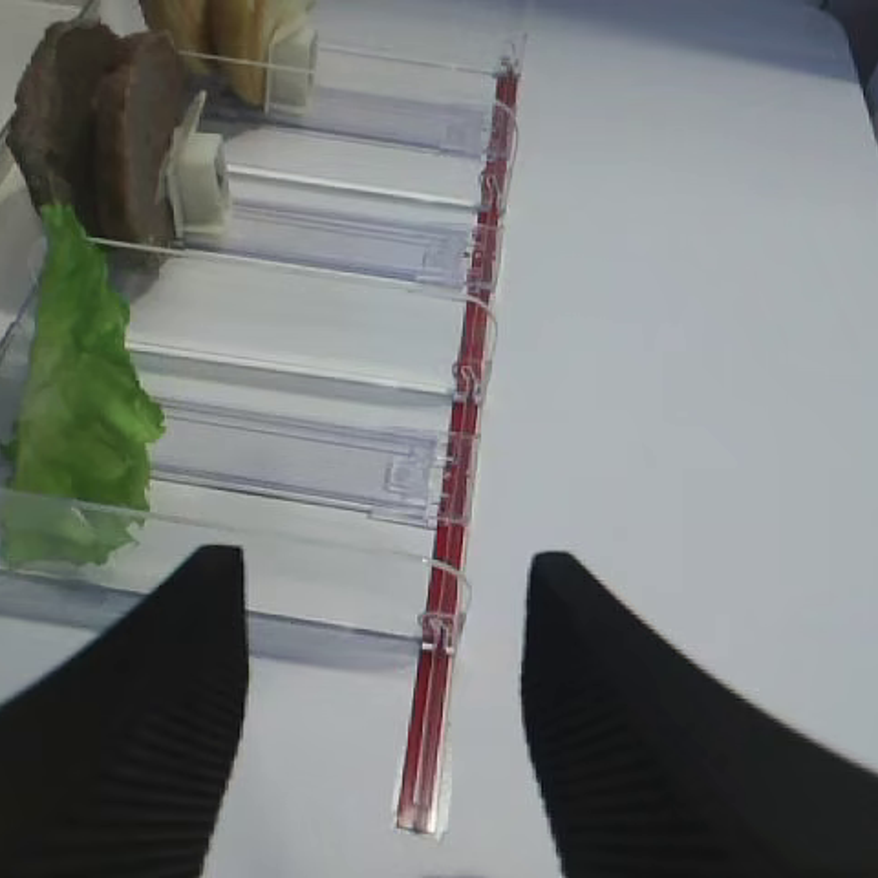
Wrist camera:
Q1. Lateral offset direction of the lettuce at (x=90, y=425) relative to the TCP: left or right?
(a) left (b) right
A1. (a) left

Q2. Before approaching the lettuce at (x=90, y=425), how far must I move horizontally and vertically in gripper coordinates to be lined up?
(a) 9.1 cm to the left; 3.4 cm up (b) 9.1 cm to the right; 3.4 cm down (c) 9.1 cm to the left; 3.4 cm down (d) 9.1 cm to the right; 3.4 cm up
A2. (c) 9.1 cm to the left; 3.4 cm down

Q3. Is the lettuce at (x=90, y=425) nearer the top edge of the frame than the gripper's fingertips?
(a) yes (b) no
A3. (a) yes

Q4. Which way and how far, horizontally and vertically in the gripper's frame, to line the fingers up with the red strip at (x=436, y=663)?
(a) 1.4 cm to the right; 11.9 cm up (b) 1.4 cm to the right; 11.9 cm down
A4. (b) 1.4 cm to the right; 11.9 cm down

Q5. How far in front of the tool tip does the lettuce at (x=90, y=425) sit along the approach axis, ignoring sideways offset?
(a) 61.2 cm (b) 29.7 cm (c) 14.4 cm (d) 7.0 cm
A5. (c) 14.4 cm

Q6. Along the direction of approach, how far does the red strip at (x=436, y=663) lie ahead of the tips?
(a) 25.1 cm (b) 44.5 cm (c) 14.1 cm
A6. (c) 14.1 cm

